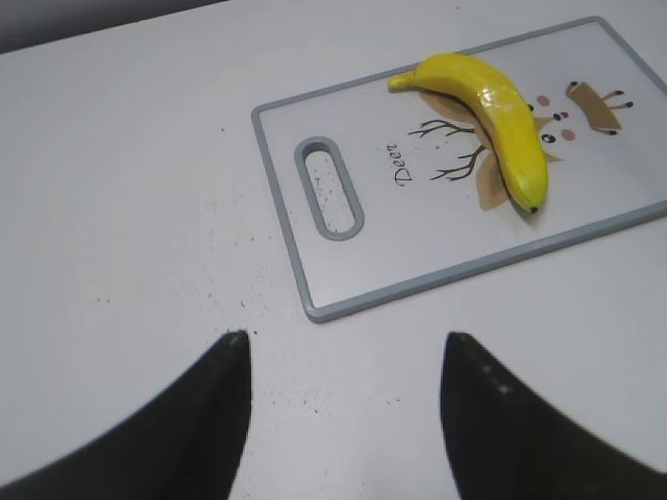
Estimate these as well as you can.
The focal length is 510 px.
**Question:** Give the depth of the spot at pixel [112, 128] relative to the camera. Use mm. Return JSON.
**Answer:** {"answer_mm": 490}

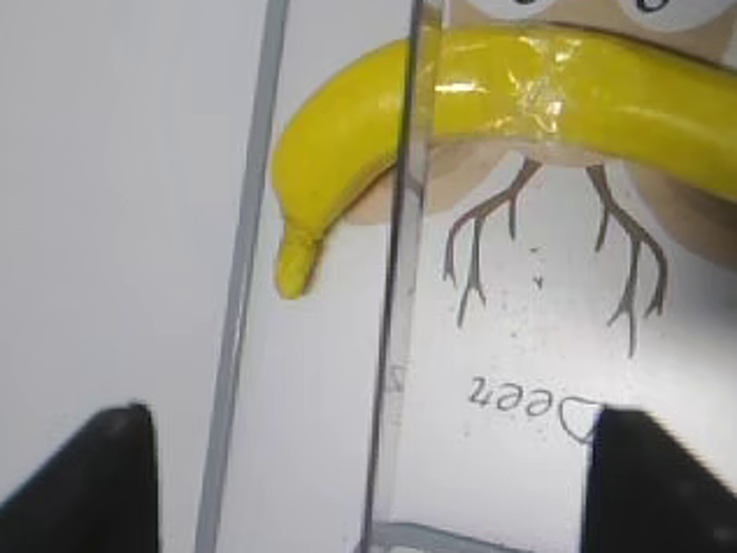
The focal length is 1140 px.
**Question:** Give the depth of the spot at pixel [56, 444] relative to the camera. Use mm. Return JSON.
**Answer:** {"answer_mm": 418}

